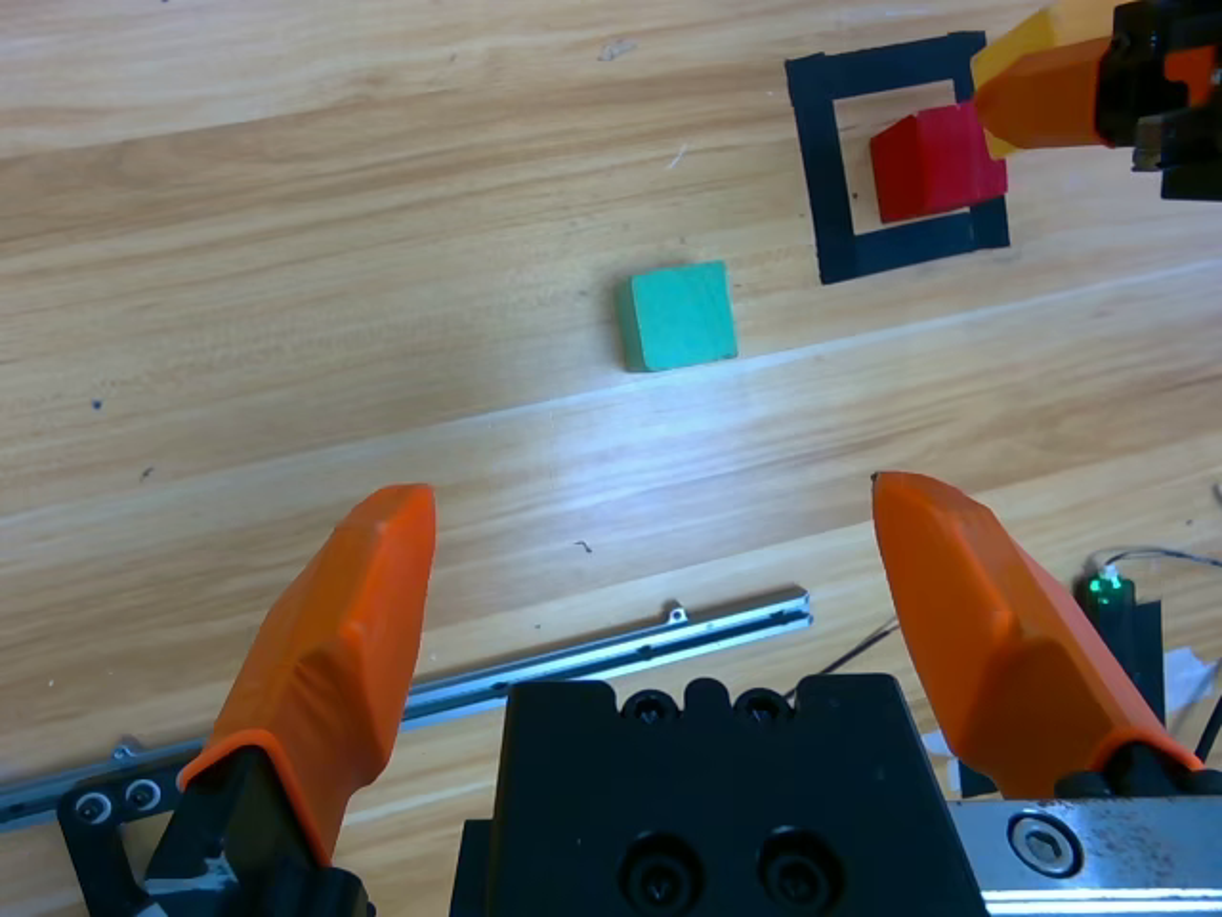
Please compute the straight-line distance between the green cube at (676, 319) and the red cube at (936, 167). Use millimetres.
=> 131 mm.
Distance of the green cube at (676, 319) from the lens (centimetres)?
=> 30.7 cm.
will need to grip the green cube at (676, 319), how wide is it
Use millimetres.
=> 46 mm.
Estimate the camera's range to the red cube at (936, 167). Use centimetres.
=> 31.7 cm.
